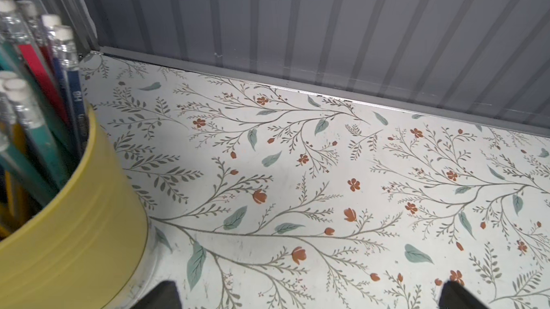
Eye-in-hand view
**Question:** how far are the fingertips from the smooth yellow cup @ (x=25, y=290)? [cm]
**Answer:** 14.0

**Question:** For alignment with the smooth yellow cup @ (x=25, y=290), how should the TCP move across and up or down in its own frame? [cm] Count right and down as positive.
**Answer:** [-13.4, 3.1]

